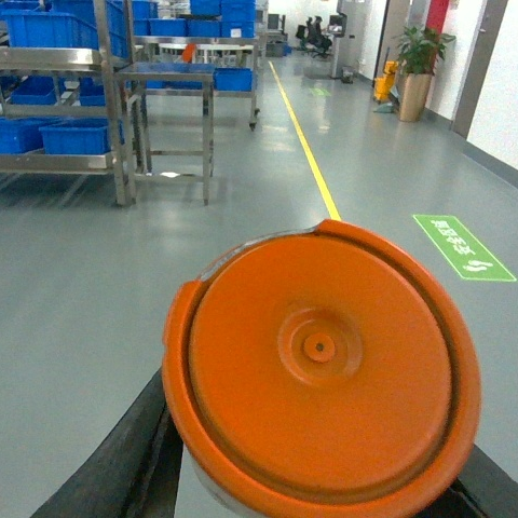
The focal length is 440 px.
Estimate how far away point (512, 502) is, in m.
0.062
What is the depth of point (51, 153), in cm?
233.6
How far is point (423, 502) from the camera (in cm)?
6.1
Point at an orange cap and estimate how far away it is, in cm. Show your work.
Pixel: (322, 372)
Edge pixels: (163, 369), (477, 369)
Span in pixels = 477 - 163 = 314 px
Real span ≈ 4.9 cm
Depth = focal length * real span / span in pixels = 440 * 4.9 / 314 = 6.9 cm
